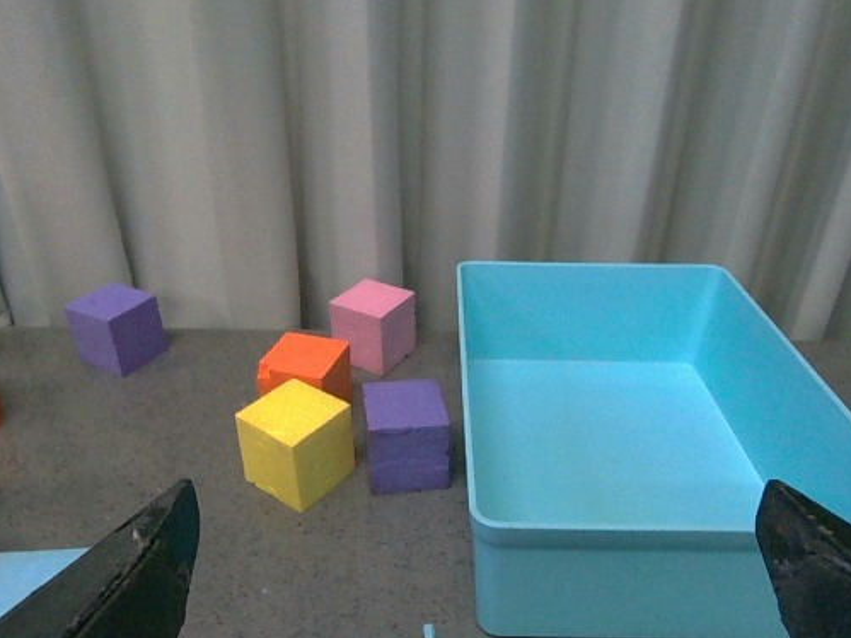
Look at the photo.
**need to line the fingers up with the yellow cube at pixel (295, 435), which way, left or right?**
Left.

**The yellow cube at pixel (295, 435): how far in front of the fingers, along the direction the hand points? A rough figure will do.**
29cm.

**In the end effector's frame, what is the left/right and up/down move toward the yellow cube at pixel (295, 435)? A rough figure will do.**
Left: 9cm, then down: 22cm.

